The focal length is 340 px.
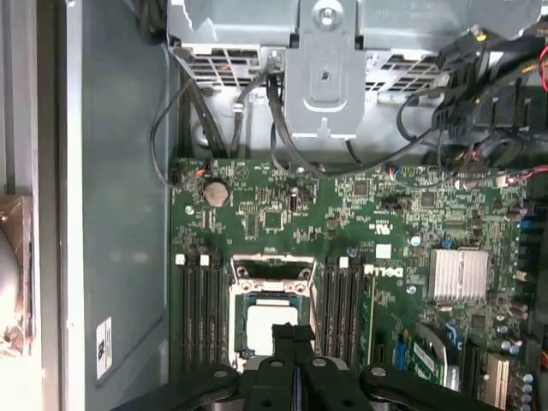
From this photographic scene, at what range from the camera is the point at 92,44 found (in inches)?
6.51

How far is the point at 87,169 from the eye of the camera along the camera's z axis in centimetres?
16.3

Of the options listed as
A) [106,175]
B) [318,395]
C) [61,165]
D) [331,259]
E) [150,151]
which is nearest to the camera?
[318,395]

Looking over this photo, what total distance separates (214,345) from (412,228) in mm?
206

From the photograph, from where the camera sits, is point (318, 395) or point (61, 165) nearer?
point (318, 395)

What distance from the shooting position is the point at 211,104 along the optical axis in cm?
31.1

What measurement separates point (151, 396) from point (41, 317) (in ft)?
0.30

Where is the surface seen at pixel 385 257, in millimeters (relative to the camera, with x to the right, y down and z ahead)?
(99, 42, 300)

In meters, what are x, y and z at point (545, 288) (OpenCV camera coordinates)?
(0.219, 0.064, 0.269)

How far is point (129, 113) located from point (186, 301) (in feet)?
0.56

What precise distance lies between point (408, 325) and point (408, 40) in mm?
234

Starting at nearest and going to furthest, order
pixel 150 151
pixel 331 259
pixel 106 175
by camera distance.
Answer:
pixel 106 175 < pixel 150 151 < pixel 331 259

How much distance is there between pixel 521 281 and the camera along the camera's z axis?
0.968ft

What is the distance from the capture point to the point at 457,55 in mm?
196

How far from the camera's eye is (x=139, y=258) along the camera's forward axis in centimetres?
24.2

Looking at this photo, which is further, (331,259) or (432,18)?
(331,259)

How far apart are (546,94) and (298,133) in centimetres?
16.1

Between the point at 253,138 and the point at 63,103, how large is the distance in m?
0.18

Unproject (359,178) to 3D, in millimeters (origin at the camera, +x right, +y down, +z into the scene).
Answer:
(75, -27, 296)

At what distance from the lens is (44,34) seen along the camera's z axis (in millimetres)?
140

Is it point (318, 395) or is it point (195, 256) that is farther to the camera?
point (195, 256)

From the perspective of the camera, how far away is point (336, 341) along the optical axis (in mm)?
302

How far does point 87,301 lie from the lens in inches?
6.24
